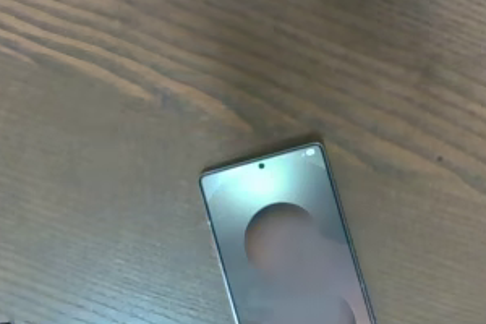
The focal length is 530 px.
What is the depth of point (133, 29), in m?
0.326
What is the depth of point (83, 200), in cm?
31.2
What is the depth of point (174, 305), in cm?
31.1
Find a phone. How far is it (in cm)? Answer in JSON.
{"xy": [297, 292], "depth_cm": 31.0}
